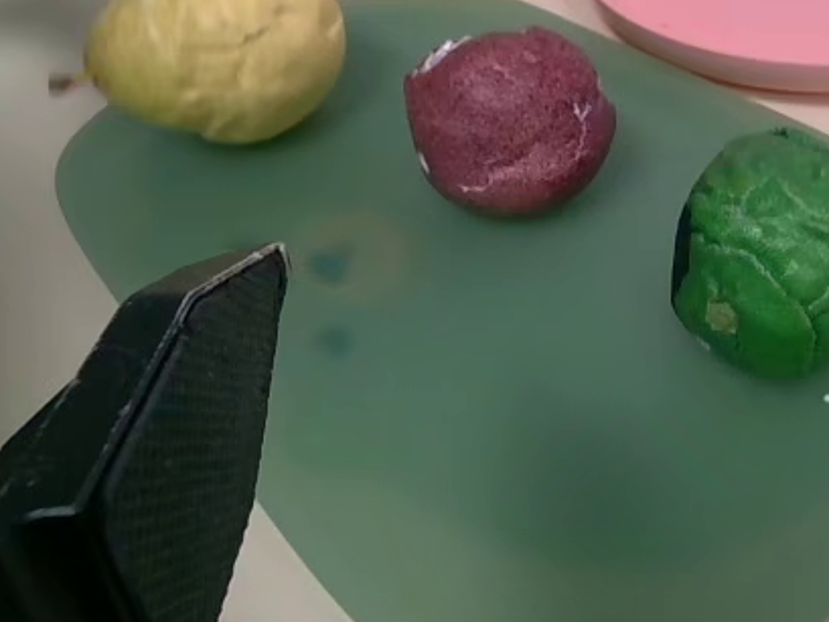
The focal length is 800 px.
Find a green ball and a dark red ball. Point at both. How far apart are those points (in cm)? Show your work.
Green ball: at (765, 296), depth: about 17.6 cm
Dark red ball: at (511, 116), depth: about 22.7 cm
Difference across the image: about 7.1 cm
Depth difference = 22.7 - 17.6 = 5.1 cm
Distance = sqrt(difference across the image^2 + depth difference^2) = sqrt(7.1^2 + 5.1^2) = 8.7 cm
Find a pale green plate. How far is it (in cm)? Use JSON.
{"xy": [530, 485], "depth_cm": 19.0}
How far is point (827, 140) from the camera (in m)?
0.274
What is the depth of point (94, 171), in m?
0.303
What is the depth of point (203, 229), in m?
0.271
